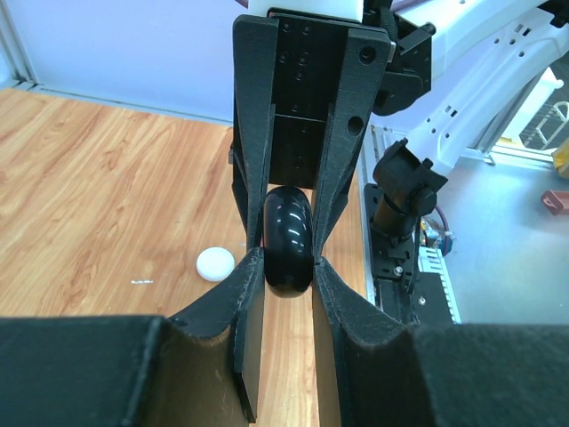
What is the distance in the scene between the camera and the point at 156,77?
74.2cm

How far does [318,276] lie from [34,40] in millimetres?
879

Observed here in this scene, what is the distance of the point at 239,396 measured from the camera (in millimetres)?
78

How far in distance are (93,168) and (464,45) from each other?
1.794 feet

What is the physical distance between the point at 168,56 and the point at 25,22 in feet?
0.919

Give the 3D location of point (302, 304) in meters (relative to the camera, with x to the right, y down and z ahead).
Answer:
(0.016, 0.114, 0.452)

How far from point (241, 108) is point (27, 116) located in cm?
66.2

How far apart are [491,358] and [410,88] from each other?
28.6 centimetres

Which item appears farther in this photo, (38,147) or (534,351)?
(38,147)

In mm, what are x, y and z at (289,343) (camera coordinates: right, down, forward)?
(-1, 151, 413)

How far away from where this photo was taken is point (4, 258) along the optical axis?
16.98 inches

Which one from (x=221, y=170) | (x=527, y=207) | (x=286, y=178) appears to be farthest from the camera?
(x=527, y=207)

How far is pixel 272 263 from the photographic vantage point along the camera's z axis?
0.439 feet

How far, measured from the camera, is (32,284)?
0.414m

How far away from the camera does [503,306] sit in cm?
49.4

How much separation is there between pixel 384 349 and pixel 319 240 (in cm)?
12.7

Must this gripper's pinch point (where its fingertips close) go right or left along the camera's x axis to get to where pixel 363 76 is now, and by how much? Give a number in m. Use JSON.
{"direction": "right", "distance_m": 0.036}

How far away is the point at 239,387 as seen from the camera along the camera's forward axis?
0.077m

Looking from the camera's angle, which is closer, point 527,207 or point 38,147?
point 38,147

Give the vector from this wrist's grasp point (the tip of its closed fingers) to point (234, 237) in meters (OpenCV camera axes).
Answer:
(-0.081, 0.013, 0.360)

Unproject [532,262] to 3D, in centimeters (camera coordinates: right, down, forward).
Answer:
(39.9, 7.6, 56.4)

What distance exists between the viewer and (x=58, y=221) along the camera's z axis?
48.1 cm

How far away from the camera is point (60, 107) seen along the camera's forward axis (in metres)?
0.662

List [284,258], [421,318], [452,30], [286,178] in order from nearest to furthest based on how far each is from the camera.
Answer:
[284,258] → [286,178] → [452,30] → [421,318]

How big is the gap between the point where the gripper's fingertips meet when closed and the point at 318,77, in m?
0.097

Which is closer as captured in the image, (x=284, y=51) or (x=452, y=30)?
(x=284, y=51)

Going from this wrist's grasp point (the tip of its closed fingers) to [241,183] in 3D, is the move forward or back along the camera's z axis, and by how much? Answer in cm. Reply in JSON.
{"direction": "forward", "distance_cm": 7.2}
